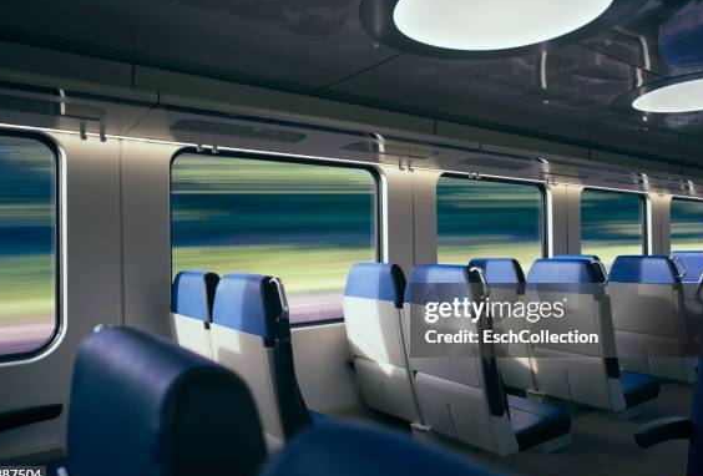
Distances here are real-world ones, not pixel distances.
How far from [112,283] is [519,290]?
307 centimetres

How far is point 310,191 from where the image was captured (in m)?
4.70

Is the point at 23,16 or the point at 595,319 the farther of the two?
the point at 595,319

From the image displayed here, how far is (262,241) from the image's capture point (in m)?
4.42

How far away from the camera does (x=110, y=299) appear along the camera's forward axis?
3.32 m

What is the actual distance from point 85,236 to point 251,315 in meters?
1.64

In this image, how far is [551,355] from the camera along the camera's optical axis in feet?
13.1

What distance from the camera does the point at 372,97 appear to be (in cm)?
394

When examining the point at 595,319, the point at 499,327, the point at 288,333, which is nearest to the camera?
the point at 288,333

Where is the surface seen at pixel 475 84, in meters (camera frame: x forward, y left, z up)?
(3.69, -0.88, 1.10)

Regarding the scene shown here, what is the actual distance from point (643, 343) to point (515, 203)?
95.2 inches

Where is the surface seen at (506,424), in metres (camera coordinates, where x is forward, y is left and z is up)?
(2.74, -0.82, -0.98)

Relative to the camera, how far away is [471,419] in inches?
113

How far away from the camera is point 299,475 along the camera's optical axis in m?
0.50

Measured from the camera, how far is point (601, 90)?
387 centimetres

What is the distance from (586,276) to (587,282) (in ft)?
0.16

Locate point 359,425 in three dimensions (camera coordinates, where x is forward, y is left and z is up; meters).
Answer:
(0.52, -0.01, -0.19)

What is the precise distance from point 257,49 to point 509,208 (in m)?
4.60

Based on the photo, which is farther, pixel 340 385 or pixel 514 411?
pixel 340 385

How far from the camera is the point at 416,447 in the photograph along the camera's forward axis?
19.2 inches

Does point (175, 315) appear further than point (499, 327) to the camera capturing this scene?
No

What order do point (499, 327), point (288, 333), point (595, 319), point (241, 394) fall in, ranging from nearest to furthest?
point (241, 394)
point (288, 333)
point (595, 319)
point (499, 327)

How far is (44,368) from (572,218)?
6325mm
